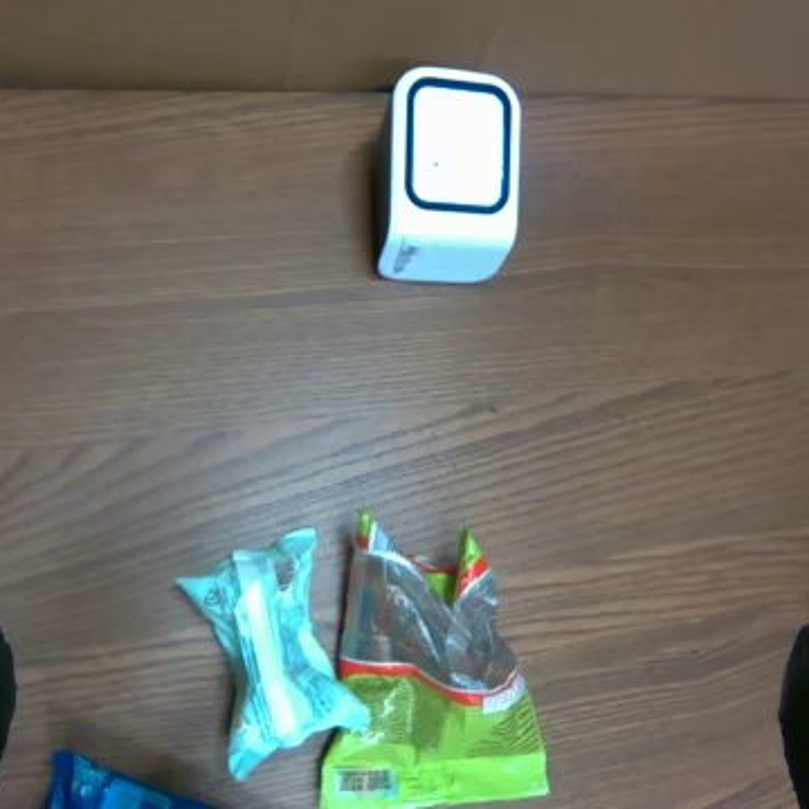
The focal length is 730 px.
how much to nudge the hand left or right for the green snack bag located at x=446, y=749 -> right 3.4 cm
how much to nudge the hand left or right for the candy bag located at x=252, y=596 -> left 7.5 cm
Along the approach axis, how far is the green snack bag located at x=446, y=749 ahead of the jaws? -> around 22.4 cm
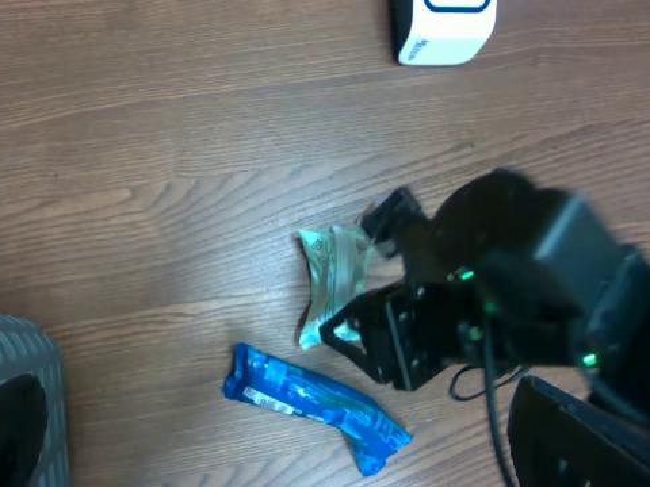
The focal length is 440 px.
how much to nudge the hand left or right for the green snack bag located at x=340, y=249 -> right 6.8 cm
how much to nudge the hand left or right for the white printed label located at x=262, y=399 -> left 0.9 cm
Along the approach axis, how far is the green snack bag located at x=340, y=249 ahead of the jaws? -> around 32.0 cm
